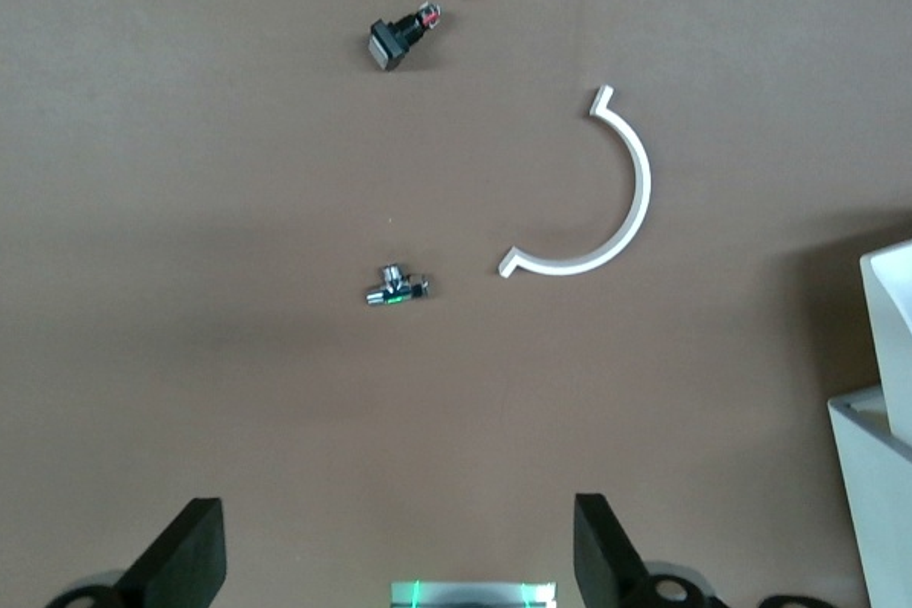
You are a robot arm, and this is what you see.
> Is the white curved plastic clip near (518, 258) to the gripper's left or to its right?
I'm going with right.
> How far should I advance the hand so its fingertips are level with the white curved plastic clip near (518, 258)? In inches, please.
16.0 inches forward.
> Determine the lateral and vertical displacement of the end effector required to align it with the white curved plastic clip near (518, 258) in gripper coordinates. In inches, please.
It's 3.3 inches right and 2.0 inches up in the gripper's frame.
